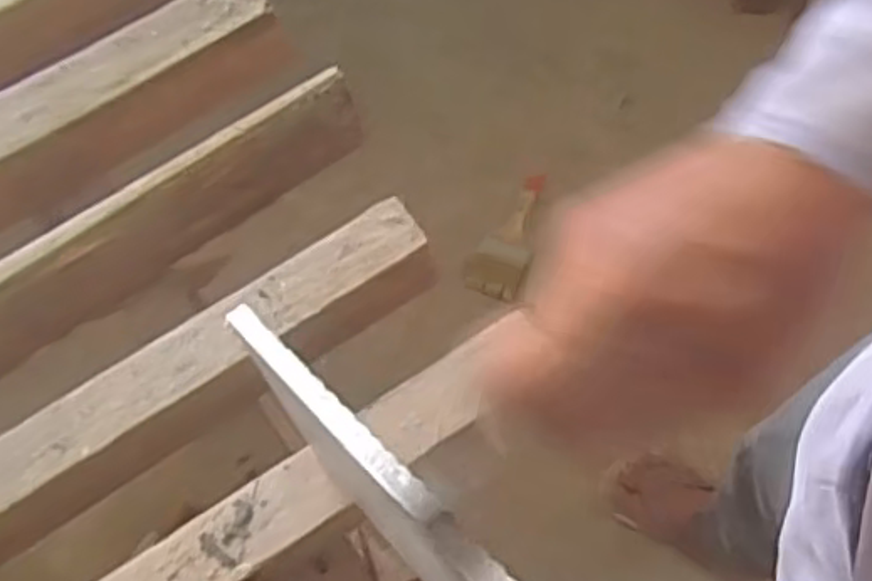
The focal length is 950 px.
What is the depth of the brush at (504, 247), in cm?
140.2
